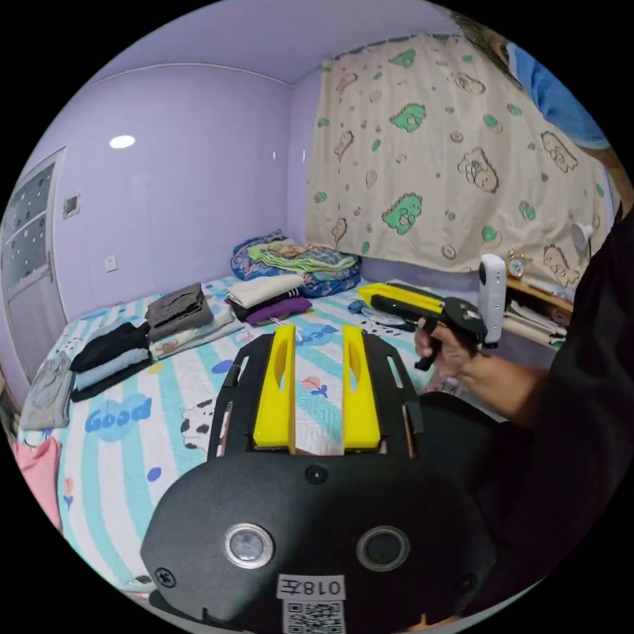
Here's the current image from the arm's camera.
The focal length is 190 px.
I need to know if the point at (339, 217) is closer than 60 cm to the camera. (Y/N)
N.

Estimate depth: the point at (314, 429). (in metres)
I'd say 0.348 m.

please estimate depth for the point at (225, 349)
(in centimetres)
I'd say 62.1 cm.

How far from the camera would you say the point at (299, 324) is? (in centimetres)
Looks like 82.8 cm.

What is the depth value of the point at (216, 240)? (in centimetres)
Maybe 143.8 cm.

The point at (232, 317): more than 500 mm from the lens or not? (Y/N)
Y.

